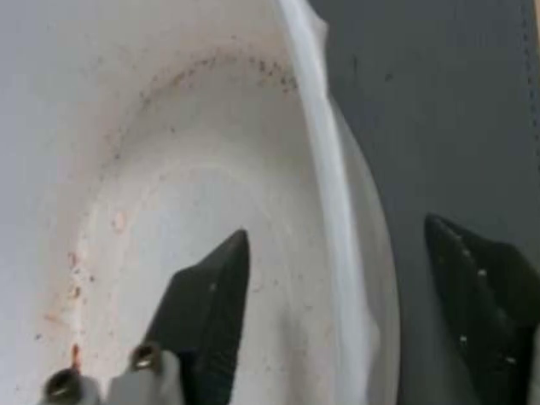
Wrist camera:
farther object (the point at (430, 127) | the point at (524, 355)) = point at (430, 127)
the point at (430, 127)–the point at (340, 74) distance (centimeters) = 4.4
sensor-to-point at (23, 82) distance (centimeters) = 22.1
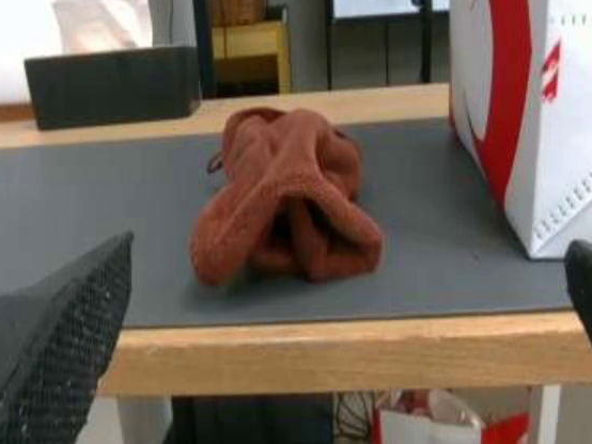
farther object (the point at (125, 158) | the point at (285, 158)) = point at (125, 158)
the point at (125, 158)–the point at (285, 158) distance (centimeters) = 34.2
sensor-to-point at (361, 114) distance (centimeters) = 65.9
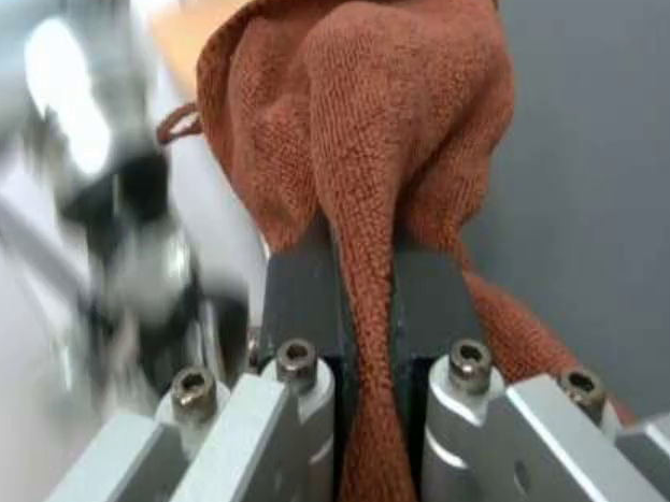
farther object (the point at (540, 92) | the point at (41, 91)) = point at (540, 92)
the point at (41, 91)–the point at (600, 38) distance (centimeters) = 36.2
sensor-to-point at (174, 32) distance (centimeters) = 77.6
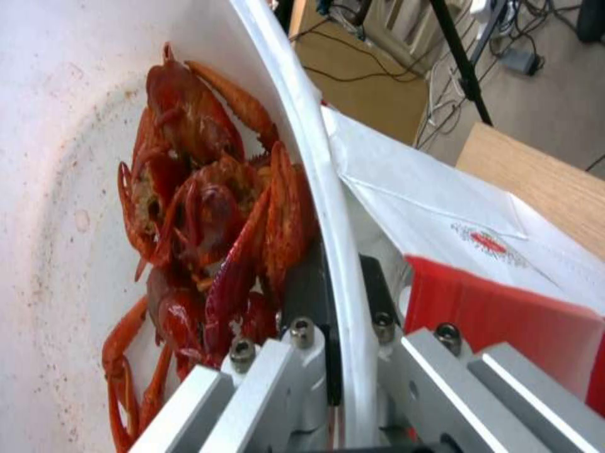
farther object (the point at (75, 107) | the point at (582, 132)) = point at (582, 132)
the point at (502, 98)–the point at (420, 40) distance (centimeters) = 61.5
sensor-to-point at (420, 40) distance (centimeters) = 170.2
